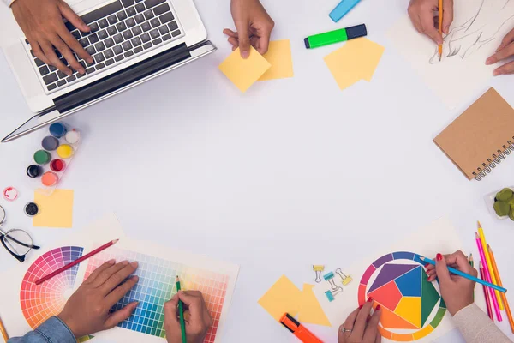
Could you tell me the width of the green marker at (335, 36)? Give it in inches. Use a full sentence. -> The breadth of the green marker at (335, 36) is about 0.9 inches.
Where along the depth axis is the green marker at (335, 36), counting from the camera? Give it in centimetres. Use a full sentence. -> From the viewpoint of this photo, the green marker at (335, 36) is 120.9 centimetres away.
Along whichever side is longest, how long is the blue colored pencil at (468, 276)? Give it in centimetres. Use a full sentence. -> The real-world length of the blue colored pencil at (468, 276) comes to approximately 17.3 centimetres.
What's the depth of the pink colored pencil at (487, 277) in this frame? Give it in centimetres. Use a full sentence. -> The camera sees the pink colored pencil at (487, 277) at a depth of 121.4 centimetres.
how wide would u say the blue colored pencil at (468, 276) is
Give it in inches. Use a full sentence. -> The width across the blue colored pencil at (468, 276) works out to 0.3 inches.
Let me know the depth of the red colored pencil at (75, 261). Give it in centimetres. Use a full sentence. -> Measured from the camera, the red colored pencil at (75, 261) is 121.1 centimetres away.
